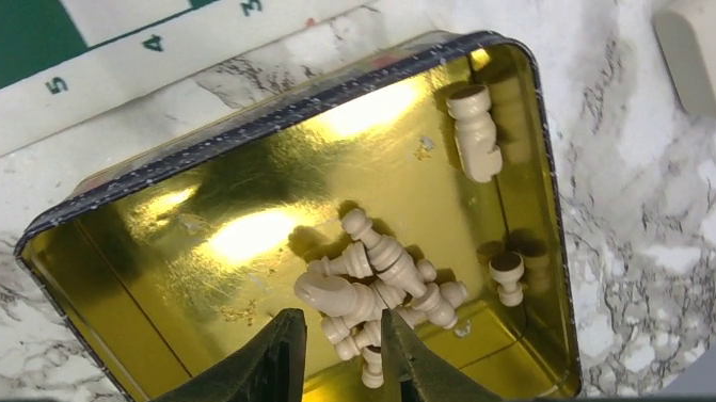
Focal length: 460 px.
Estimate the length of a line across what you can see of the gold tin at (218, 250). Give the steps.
Actual span ≈ 17.5 cm
Edge pixels: (32, 274), (557, 207)
Apparent span = sqrt((557 - 32)^2 + (274 - 207)^2) = 529 px
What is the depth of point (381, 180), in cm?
20.1
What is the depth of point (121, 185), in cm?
13.6
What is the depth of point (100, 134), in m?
0.173
